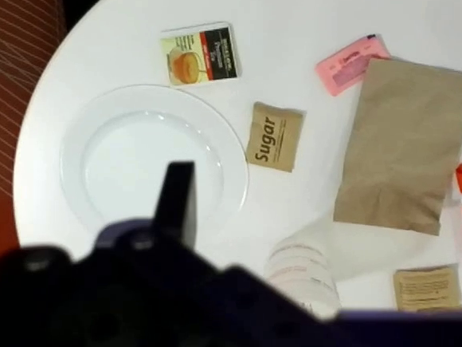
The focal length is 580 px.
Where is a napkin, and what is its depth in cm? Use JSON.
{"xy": [419, 98], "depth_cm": 53.1}
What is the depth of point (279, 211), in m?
0.584
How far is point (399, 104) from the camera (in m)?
0.533
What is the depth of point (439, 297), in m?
0.605
